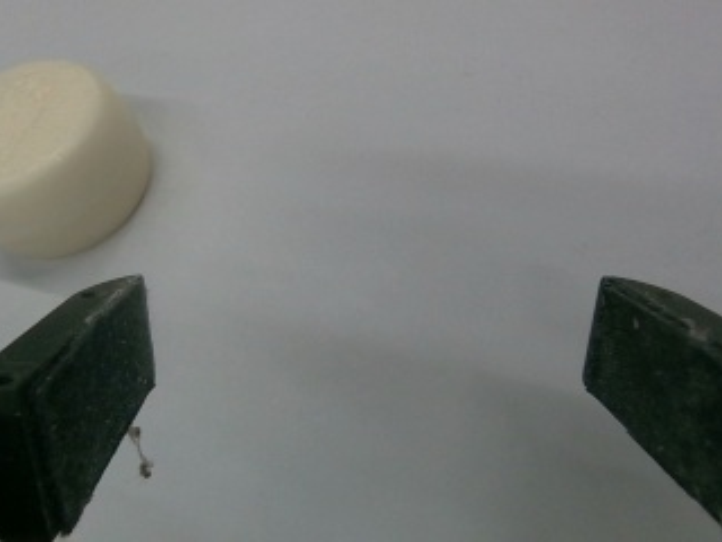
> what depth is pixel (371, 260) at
Around 6 inches
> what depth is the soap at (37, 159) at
Around 5 inches
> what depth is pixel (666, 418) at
Around 3 inches
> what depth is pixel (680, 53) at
Around 7 inches
